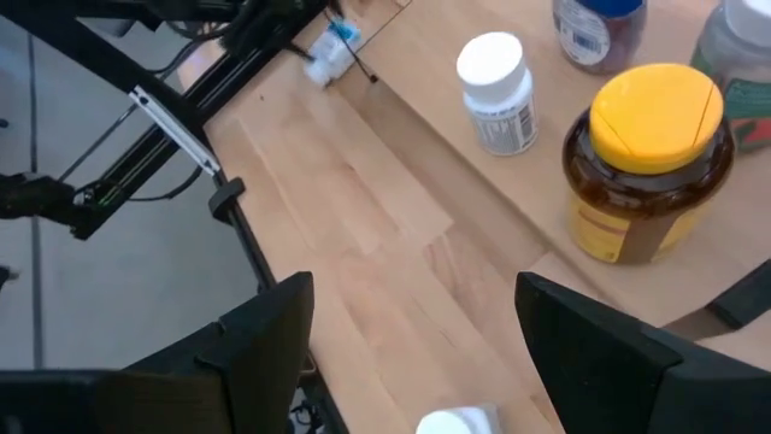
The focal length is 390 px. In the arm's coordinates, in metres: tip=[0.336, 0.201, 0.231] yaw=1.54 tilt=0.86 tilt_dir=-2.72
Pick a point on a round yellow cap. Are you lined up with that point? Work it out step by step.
Round yellow cap: pixel (657, 106)
Spot straight below the gripper: (536, 350)
Error right in the image ≈ 0.081 m
Error up in the image ≈ 0.083 m
Image right, in the arm's axes = (cos(yaw), sin(yaw)) = (cos(1.54), sin(1.54)) = (0.031, 1.000)
Image up, in the arm's axes = (-sin(yaw), cos(yaw)) = (-1.000, 0.031)
Move = error right * image right + error up * image up = 0.081 * (0.031, 1.000) + 0.083 * (-1.000, 0.031) = (-0.080, 0.084) m
New position = tip + move = (0.336, 0.201) + (-0.080, 0.084) = (0.256, 0.285) m
Distance to move = sqrt((-0.080)^2 + 0.084^2) = 0.116 m
Lined up (within 0.02 m)? 0.116 >= 0.02, so no
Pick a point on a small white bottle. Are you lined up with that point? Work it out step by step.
Small white bottle: pixel (494, 72)
Spot straight below the gripper: (536, 350)
Error right in the image ≈ 0.013 m (measured in the arm's xy plane; from this camera angle, the point appears left of the landing spot)
Error up in the image ≈ 0.165 m
Image right, in the arm's axes = (cos(yaw), sin(yaw)) = (cos(1.54), sin(1.54)) = (0.031, 1.000)
Image up, in the arm's axes = (-sin(yaw), cos(yaw)) = (-1.000, 0.031)
Move = error right * image right + error up * image up = 0.013 * (0.031, 1.000) + 0.165 * (-1.000, 0.031) = (-0.165, 0.018) m
New position = tip + move = (0.336, 0.201) + (-0.165, 0.018) = (0.171, 0.219) m
Distance to move = sqrt((-0.165)^2 + 0.018^2) = 0.166 m
Lined up (within 0.02 m)? 0.166 >= 0.02, so no
